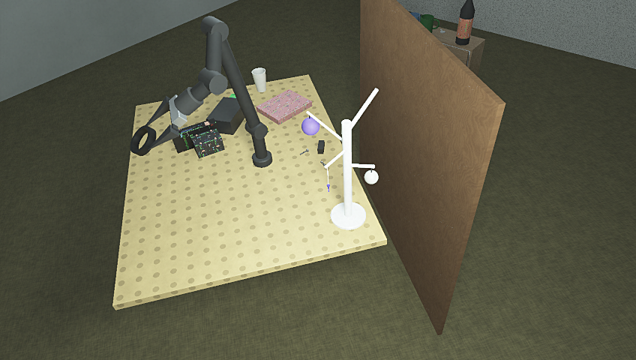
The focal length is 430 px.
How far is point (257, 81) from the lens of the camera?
2.089 metres

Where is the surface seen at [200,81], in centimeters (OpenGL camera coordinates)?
(-34.1, 28.6, -125.0)

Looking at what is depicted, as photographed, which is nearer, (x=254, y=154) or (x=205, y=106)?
(x=254, y=154)

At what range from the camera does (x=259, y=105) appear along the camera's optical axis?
6.572 ft

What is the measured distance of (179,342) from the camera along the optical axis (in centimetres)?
204.2

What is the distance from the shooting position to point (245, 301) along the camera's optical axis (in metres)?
2.179

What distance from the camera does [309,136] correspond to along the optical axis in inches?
72.77

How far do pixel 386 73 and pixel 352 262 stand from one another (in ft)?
3.301

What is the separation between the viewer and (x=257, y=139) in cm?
163.9

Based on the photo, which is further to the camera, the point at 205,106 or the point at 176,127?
the point at 205,106

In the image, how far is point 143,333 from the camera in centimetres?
208.7

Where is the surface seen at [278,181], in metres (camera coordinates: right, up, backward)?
(-0.151, -0.004, -1.656)

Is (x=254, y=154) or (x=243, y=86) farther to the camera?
(x=254, y=154)

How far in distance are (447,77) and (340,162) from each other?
21.06 inches

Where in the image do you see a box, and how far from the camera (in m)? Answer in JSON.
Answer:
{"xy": [283, 106], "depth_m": 1.981}

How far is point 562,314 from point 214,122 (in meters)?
1.823

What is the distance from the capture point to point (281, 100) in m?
2.020

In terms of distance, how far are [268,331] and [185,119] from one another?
1200 millimetres

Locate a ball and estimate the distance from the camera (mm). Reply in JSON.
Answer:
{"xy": [310, 126], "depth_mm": 1301}
